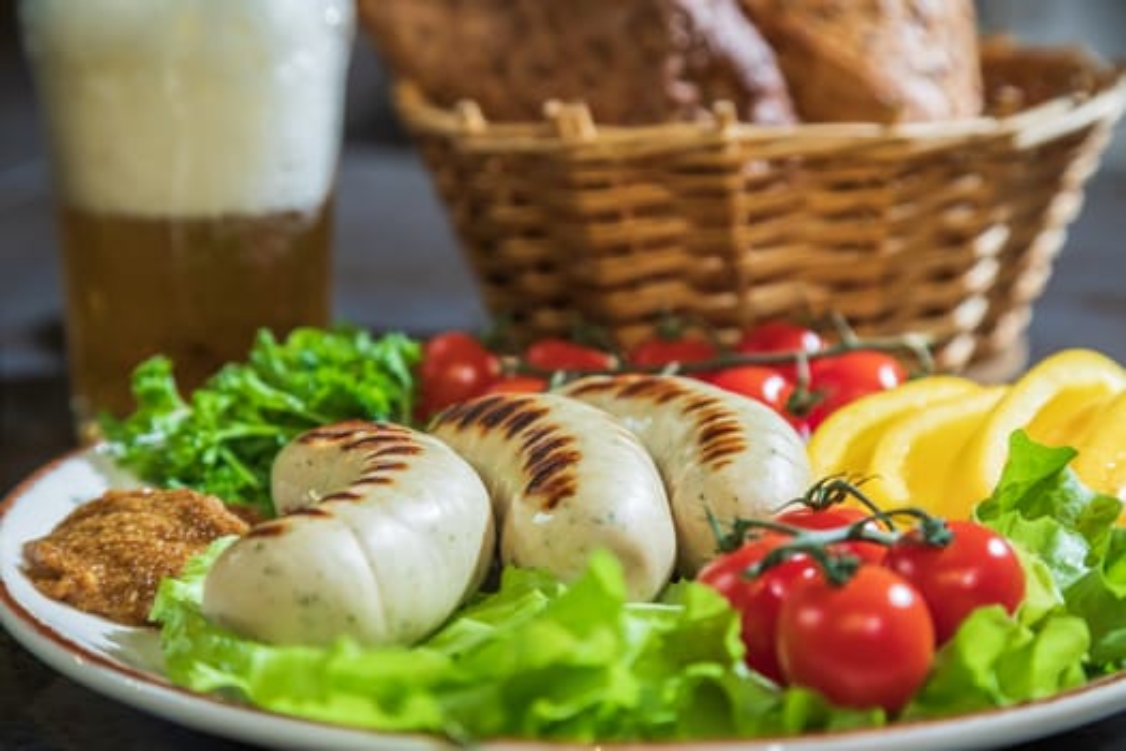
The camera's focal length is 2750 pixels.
viewer distance to the wicker bread basket located at (781,209) ... 89.4 cm
nearer of the green lettuce leaf located at (513,666) and point (554,146) ... the green lettuce leaf located at (513,666)
the cherry tomato located at (858,638) camera depth ... 56.8 cm
the grilled sausage located at (357,541) distance from lens ... 60.2 cm
depth difference (point (893,33) farther than point (202,516)) ... 24.1 cm
point (983,245) z distance from camera ... 93.2 cm
distance from the grilled sausage located at (357,541) to the green lettuce leaf located at (513,666) ... 5.9 cm
